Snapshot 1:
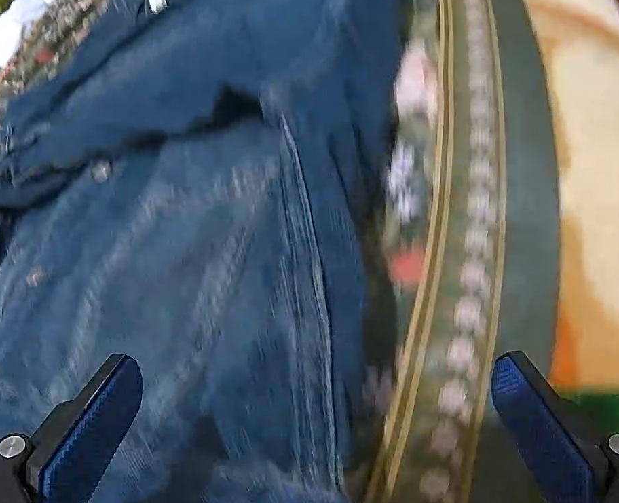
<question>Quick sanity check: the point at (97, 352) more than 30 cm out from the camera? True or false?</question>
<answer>false</answer>
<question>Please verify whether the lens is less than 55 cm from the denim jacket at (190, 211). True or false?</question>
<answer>true</answer>
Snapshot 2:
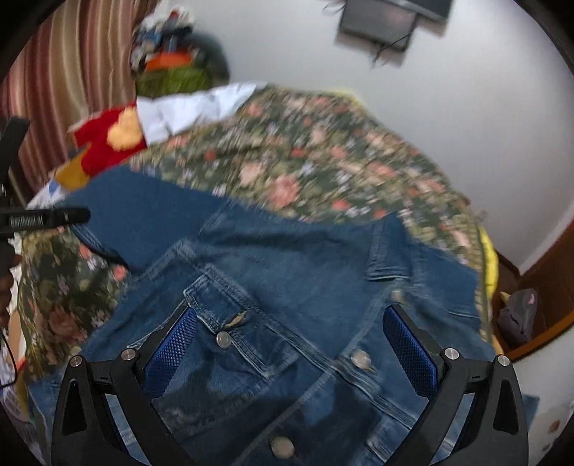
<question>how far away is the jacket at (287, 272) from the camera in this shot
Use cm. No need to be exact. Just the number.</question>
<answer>24</answer>
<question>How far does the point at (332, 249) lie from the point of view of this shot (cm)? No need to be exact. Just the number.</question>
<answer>26</answer>
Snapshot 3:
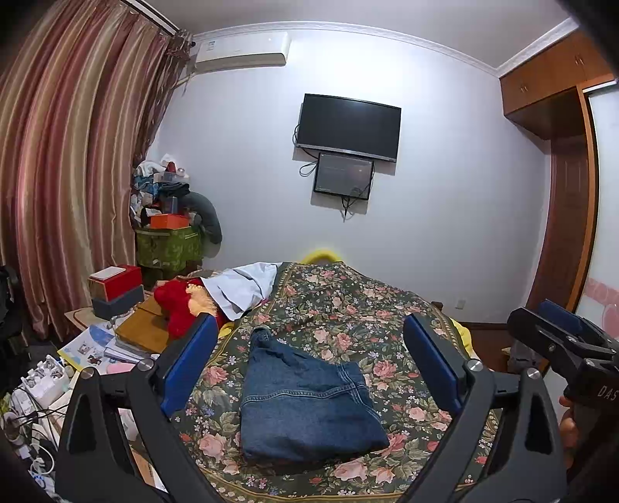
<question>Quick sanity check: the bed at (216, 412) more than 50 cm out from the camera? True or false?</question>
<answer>false</answer>
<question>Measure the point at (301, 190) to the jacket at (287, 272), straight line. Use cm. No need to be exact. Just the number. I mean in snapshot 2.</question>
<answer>15</answer>
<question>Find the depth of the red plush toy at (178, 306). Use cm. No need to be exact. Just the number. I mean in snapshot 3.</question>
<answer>63</answer>
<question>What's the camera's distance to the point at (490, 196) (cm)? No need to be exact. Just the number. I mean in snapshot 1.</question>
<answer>19</answer>
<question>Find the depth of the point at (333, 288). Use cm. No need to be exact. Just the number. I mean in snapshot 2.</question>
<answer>23</answer>
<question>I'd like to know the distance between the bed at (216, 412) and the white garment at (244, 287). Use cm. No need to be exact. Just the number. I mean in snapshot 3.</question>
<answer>56</answer>
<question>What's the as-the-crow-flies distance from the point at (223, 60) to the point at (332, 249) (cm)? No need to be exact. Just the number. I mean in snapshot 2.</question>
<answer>160</answer>
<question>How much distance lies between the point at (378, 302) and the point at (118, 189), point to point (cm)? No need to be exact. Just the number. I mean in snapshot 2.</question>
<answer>40</answer>
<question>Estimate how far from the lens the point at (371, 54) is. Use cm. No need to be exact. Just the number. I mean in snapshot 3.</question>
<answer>146</answer>
